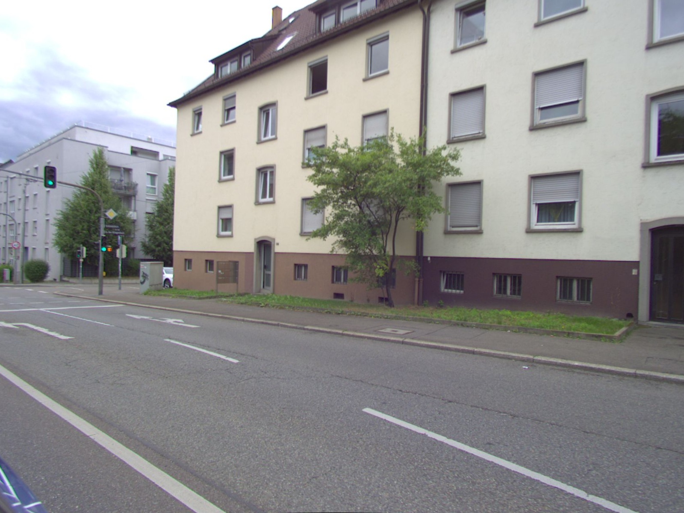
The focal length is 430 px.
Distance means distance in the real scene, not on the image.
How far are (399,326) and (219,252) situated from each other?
14.6 metres

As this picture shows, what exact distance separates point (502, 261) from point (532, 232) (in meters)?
1.18

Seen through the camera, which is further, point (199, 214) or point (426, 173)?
point (199, 214)

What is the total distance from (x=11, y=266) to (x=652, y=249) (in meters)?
59.2

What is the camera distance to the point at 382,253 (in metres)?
13.6

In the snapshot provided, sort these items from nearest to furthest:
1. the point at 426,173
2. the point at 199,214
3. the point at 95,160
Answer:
the point at 426,173, the point at 199,214, the point at 95,160

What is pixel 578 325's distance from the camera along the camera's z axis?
32.8 feet

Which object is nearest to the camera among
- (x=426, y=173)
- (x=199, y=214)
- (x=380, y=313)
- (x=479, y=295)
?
(x=426, y=173)

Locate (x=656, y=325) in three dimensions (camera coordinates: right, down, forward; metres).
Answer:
(7.58, 1.60, 10.39)

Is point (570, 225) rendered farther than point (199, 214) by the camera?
No

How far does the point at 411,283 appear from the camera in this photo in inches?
590

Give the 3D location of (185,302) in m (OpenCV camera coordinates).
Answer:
(-6.74, 1.93, 18.24)

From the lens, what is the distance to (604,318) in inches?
428

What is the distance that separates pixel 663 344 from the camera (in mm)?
8092

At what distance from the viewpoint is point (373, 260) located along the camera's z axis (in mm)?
16066

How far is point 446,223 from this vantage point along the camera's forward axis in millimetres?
14141

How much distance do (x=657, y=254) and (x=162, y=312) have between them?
50.3 feet

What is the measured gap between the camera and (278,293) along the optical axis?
19585 millimetres

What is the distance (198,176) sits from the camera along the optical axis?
24.3 meters

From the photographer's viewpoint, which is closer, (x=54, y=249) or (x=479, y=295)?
(x=479, y=295)

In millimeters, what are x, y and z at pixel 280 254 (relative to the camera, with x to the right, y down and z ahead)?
(-2811, -98, 19504)

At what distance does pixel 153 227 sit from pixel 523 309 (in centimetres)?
3838

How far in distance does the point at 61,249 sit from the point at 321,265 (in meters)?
28.6
